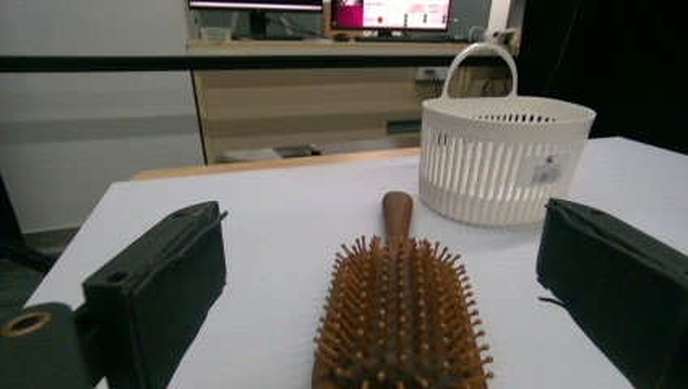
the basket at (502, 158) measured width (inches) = 6.2
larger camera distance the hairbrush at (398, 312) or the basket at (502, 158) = basket
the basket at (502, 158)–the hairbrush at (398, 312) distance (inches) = 7.1
